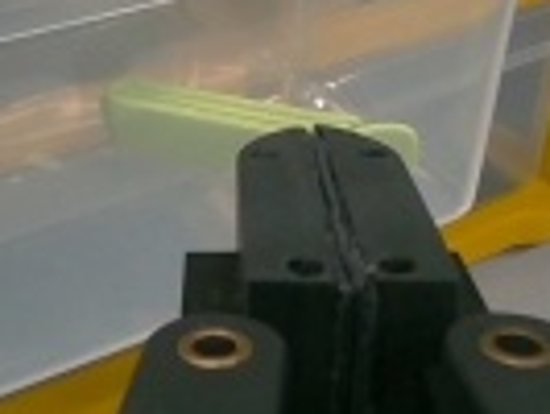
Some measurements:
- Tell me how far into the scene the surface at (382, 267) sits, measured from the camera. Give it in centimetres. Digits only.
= 8.6
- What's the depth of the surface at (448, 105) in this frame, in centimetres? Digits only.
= 16.3
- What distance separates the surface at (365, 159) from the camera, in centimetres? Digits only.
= 11.7
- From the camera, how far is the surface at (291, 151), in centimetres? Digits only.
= 12.2
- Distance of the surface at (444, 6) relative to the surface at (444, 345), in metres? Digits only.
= 0.086
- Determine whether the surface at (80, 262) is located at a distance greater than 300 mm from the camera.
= no
